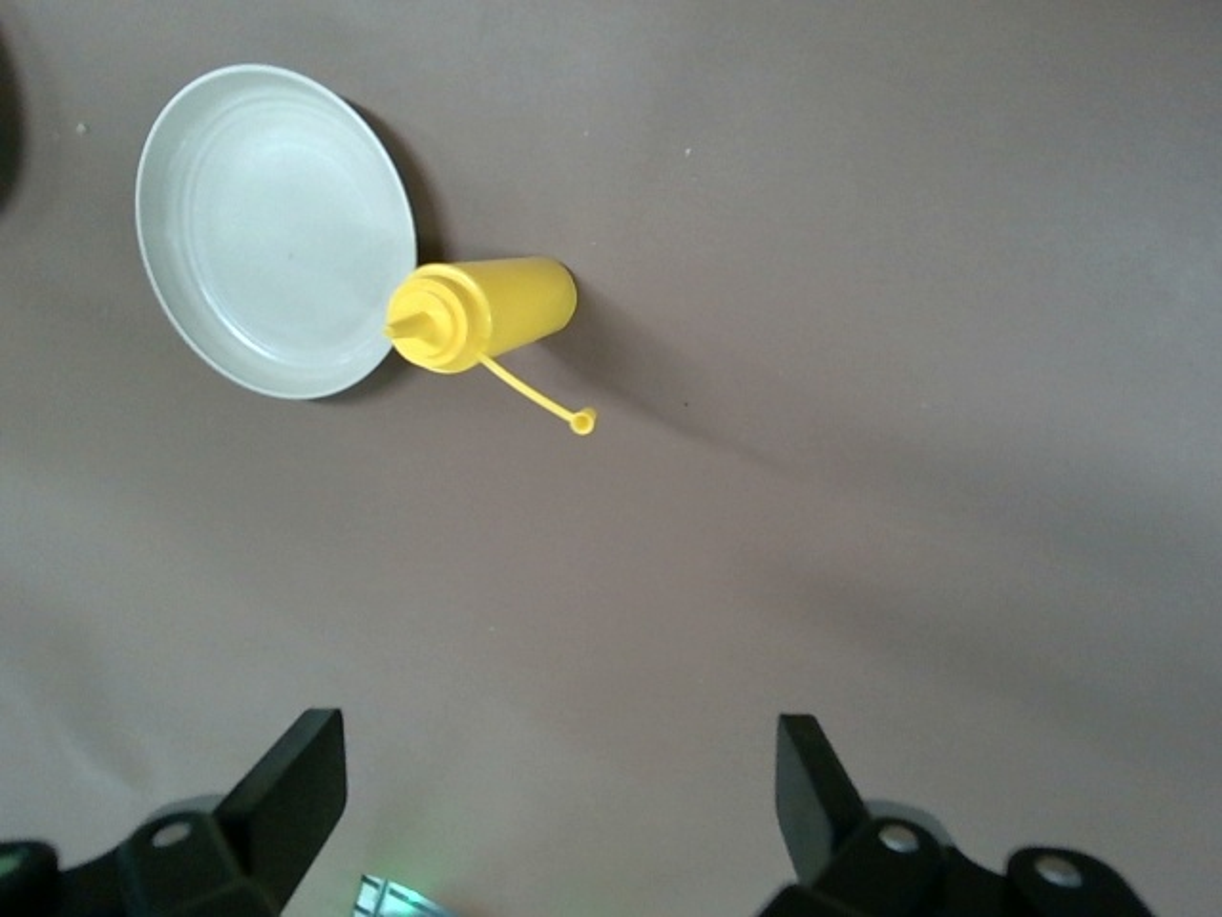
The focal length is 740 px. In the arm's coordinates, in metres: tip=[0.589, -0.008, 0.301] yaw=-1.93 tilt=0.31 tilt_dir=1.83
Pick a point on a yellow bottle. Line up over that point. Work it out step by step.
Yellow bottle: at (455, 316)
Going straight down, the gripper lands at: (718, 418)
Offset right in the picture ≈ -0.096 m
Offset up in the picture ≈ 0.074 m
Picture right, in the arm's axes = (cos(yaw), sin(yaw)) = (cos(-1.93), sin(-1.93)) = (-0.352, -0.936)
Picture up, in the arm's axes = (-sin(yaw), cos(yaw)) = (0.936, -0.352)
Move = offset right × picture right + offset up × picture up = -0.096 × (-0.352, -0.936) + 0.074 × (0.936, -0.352) = (0.103, 0.064) m
Goal = tip + move = (0.589, -0.008) + (0.103, 0.064) = (0.692, 0.056) m
Distance to move = √(0.103² + 0.064²) = 0.121 m
Lined up already (within 0.02 m)? 0.121 ≥ 0.02, so no
